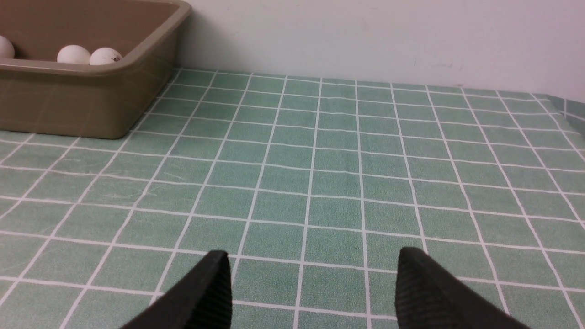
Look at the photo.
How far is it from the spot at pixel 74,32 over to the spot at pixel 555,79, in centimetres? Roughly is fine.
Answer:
64
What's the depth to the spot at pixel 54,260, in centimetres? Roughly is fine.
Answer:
30
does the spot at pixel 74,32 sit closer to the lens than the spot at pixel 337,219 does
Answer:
Nope
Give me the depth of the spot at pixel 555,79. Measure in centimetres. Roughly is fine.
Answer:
56
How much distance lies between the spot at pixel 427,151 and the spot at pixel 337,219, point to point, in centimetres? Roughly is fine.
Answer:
15
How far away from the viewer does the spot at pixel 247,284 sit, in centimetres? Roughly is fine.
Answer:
30
